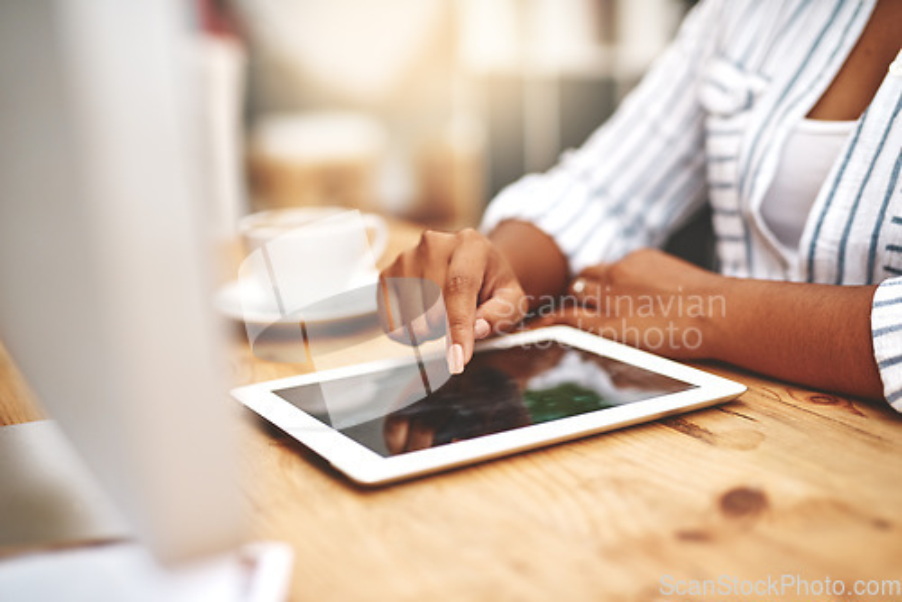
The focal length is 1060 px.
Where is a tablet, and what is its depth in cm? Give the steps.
Position in the image: (478, 402)
Edge pixels: (233, 395), (738, 384)
Apparent span = sqrt((738 - 233)^2 + (395 - 384)^2) = 505 px
Real span ≈ 28.4 cm
Distance from the camera = focal length * real span / apparent span = 1060 * 28.4 / 505 = 59.6 cm
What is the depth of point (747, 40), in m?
0.94
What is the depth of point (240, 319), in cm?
79.5
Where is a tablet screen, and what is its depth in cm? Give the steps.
Position in the image: (478, 397)
Edge pixels: (276, 393), (691, 386)
Apparent span = sqrt((691 - 276)^2 + (393 - 386)^2) = 415 px
Real span ≈ 23.7 cm
Distance from the camera = focal length * real span / apparent span = 1060 * 23.7 / 415 = 60.5 cm
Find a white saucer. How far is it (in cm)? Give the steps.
Position in the image: (309, 314)
Edge pixels: (213, 303), (376, 307)
Apparent span = sqrt((376 - 213)^2 + (307 - 303)^2) = 163 px
Real span ≈ 12.2 cm
Distance from the camera = focal length * real span / apparent span = 1060 * 12.2 / 163 = 79.3 cm
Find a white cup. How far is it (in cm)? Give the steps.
Position in the image: (307, 256)
Edge pixels: (240, 274), (386, 235)
Apparent span = sqrt((386 - 240)^2 + (274 - 235)^2) = 151 px
Real span ≈ 11.7 cm
Distance from the camera = focal length * real span / apparent span = 1060 * 11.7 / 151 = 82.1 cm
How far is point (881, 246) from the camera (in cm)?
76.8
